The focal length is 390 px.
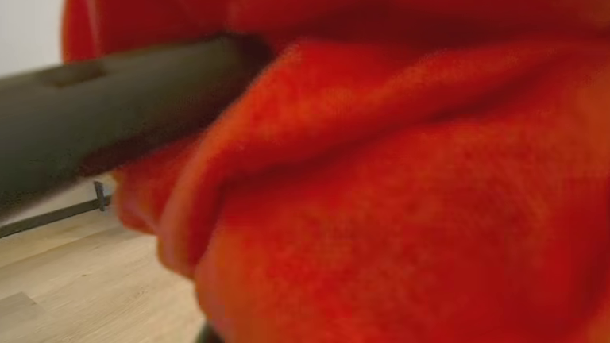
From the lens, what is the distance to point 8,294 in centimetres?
97.8

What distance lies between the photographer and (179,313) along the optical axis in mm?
965

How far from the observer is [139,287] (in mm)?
1054

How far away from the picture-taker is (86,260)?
1163 mm

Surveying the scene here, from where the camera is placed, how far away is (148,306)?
38.76 inches
